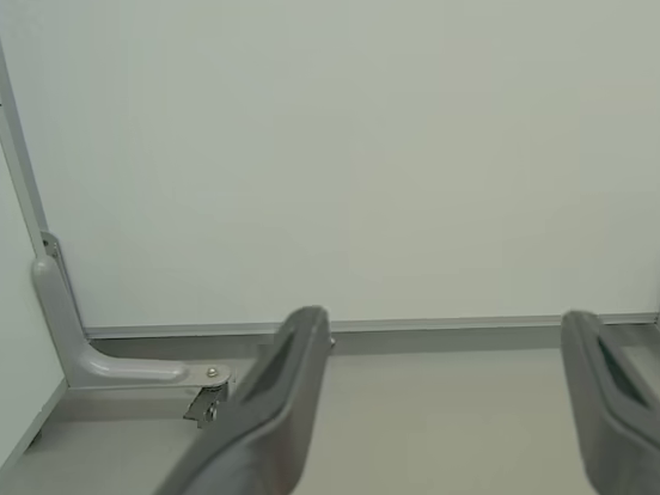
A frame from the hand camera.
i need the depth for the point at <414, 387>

905 millimetres from the camera.

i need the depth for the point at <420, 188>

852 millimetres from the camera.

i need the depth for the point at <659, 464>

65 millimetres from the camera.

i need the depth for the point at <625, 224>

860 millimetres from the camera.

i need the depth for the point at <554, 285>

908 millimetres from the camera.

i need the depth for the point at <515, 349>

978 millimetres from the camera.

